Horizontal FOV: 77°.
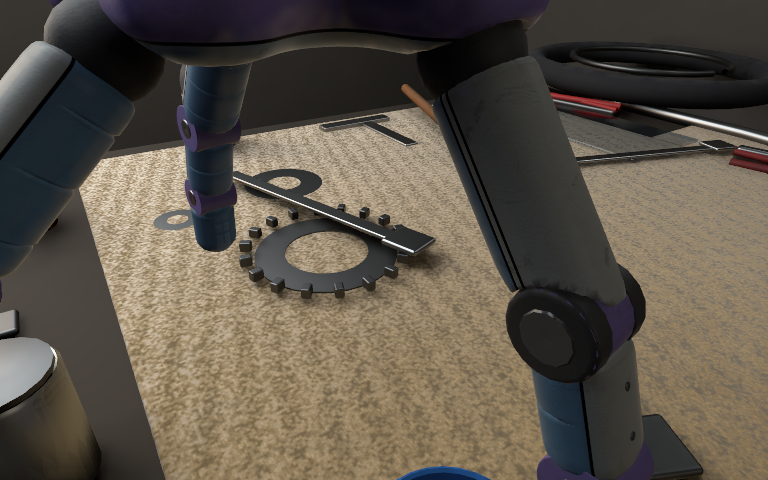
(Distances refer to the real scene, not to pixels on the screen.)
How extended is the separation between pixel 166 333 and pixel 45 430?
0.166 metres

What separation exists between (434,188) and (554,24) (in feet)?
4.925

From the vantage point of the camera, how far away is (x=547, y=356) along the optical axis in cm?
10.2

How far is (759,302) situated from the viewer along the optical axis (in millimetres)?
511

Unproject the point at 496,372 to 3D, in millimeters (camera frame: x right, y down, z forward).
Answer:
(97, 114, 418)

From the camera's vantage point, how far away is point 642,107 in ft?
3.783

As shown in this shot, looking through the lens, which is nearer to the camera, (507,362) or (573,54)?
(507,362)

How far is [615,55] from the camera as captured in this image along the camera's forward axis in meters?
1.595

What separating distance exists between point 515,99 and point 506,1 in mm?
18

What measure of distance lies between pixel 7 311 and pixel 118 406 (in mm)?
192

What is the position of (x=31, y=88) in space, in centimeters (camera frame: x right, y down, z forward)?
(-6.9, -3.0, 9.6)

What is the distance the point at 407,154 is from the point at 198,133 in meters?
0.690

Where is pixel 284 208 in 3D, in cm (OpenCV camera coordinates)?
(-14.0, -4.4, 68.6)

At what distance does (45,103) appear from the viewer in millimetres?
97

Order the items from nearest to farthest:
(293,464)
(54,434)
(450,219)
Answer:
(54,434) < (293,464) < (450,219)

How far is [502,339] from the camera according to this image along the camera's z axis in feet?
1.493

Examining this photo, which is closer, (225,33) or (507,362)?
(225,33)

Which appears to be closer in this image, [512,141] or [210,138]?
[512,141]

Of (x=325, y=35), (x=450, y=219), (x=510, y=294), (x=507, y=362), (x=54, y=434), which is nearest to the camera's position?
(x=325, y=35)

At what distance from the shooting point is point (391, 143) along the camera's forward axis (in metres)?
0.937

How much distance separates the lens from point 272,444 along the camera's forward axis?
1.159ft

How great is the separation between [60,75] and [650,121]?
125.4cm

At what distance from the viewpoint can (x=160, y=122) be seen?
189.4 centimetres
